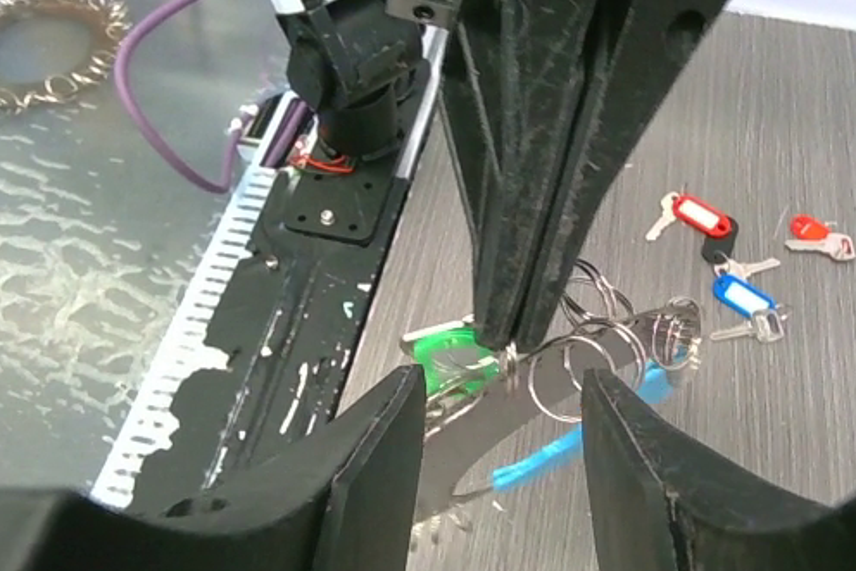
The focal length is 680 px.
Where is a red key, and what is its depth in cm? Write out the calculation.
Pixel: (691, 211)
Opposite edges: (676, 202), (728, 232)
Span in the image = √((728 - 676)² + (232 - 202)²) = 60 px
Real span ≈ 4.7 cm
Depth = focal length × real span / span in the image = 680 × 4.7 / 60 = 53.3 cm
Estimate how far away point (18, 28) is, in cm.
60.0
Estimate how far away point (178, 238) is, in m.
0.503
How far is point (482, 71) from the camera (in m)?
0.164
